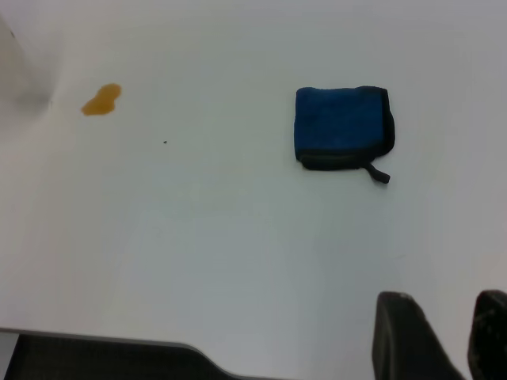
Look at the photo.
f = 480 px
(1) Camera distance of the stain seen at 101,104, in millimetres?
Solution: 633 millimetres
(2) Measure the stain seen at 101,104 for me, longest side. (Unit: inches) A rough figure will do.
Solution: 2 inches
